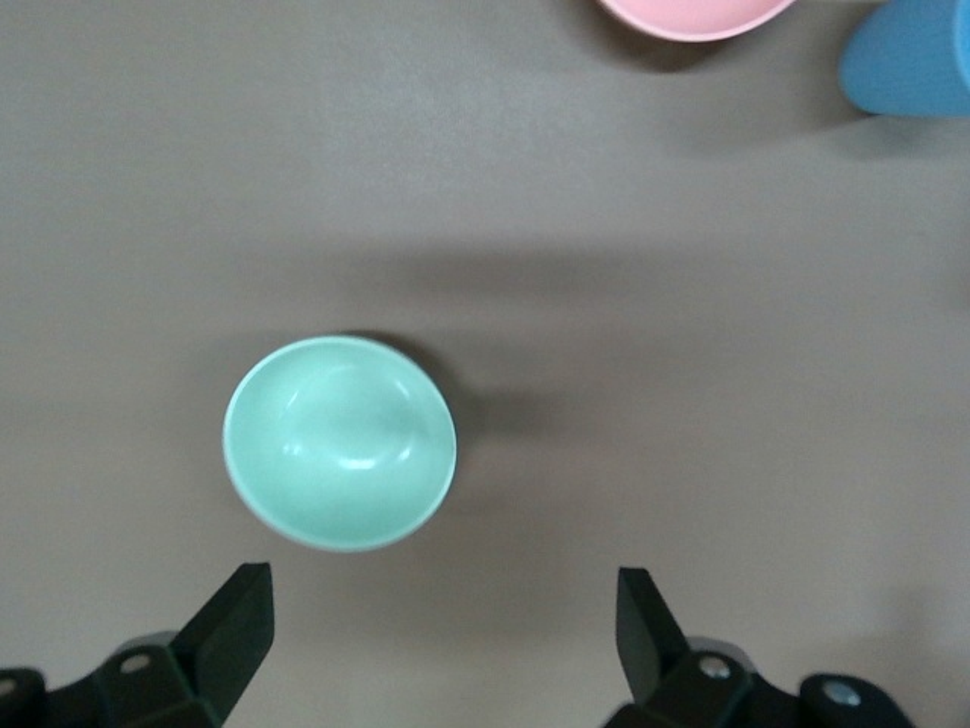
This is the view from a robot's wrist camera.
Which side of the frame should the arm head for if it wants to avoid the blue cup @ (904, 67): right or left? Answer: Left.
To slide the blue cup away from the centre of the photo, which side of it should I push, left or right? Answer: Left.
